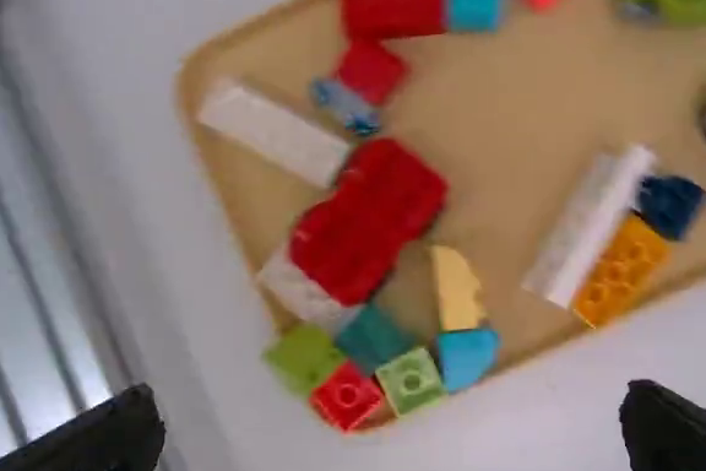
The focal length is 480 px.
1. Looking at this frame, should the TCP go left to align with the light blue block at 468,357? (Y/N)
N
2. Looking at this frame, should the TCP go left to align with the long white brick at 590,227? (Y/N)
N
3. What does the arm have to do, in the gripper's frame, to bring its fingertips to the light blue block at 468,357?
Go 43 millimeters right, 106 millimeters down and 140 millimeters forward.
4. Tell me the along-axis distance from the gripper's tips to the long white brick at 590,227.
Around 163 millimeters forward.
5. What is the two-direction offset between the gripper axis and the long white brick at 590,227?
To center the long white brick at 590,227 on the tool axis, the gripper moves 107 millimeters right and 37 millimeters down.
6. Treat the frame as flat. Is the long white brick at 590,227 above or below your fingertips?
The long white brick at 590,227 appears above the fingertips in the frame.
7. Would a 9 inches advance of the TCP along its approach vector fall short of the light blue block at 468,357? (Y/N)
N
